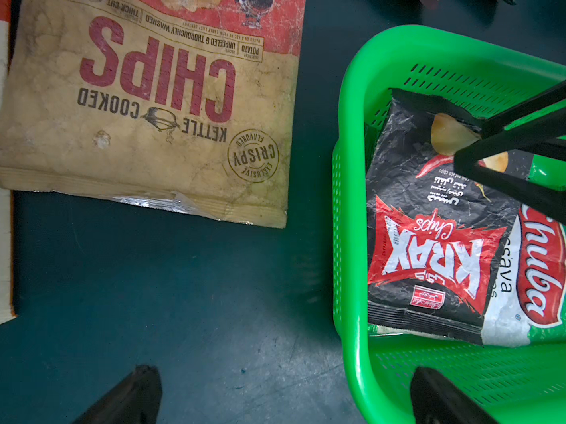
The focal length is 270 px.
in the photo, does the green basket at x=547, y=389 have to go down or up to get to the tan CHIPS bag at x=150, y=93? Return JSON.
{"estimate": "up"}
Which direction, right or left, would a robot push the green basket at x=547, y=389 to get it to the tan CHIPS bag at x=150, y=93? Return JSON.
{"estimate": "left"}
